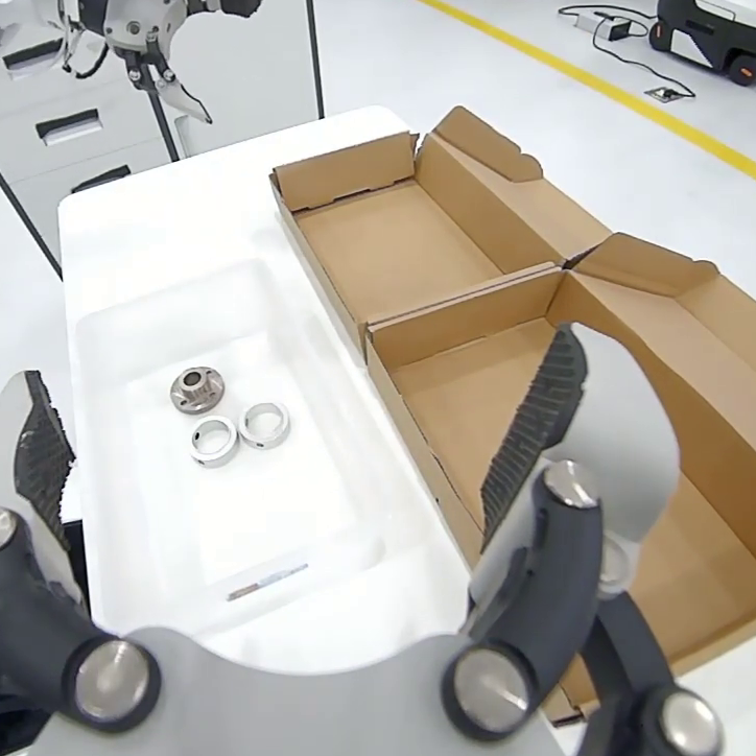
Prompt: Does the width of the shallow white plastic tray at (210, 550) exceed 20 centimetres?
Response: yep

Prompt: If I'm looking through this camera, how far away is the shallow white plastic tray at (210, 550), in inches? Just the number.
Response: 16.6

